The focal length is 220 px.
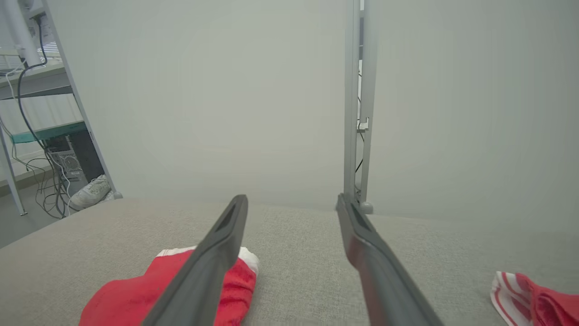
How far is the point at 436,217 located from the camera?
656 mm

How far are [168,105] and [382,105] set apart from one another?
0.663m

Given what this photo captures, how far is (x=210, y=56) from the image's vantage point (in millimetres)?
639

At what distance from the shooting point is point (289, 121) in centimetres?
66.1

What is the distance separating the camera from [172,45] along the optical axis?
2.127 feet

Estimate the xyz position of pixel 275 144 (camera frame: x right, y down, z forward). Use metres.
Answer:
(-0.045, -0.114, 0.697)

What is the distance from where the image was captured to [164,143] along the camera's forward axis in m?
0.787

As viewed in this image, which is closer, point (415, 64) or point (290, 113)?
point (415, 64)

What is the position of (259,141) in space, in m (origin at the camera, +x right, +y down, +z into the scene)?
(-0.096, -0.127, 0.704)

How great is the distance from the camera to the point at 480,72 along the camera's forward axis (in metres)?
0.498

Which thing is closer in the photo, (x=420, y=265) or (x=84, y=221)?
(x=420, y=265)

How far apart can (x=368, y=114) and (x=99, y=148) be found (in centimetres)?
100.6

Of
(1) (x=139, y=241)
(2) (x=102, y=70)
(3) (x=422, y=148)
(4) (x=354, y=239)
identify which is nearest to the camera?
(4) (x=354, y=239)

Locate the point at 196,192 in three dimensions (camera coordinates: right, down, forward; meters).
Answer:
(-0.350, 0.042, 0.838)

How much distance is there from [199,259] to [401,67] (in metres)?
0.640

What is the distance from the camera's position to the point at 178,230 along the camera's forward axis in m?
0.403

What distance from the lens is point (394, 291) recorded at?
6.1 cm

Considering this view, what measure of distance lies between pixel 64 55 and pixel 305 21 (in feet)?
2.775

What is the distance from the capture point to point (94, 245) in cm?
37.9

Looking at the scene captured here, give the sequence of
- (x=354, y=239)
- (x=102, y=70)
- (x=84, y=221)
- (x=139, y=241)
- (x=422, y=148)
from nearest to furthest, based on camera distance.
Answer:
(x=354, y=239) < (x=139, y=241) < (x=84, y=221) < (x=422, y=148) < (x=102, y=70)

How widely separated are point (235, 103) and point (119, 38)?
1.380 feet

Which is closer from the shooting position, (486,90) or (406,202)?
(486,90)

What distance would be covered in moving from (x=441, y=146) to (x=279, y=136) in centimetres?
44.6
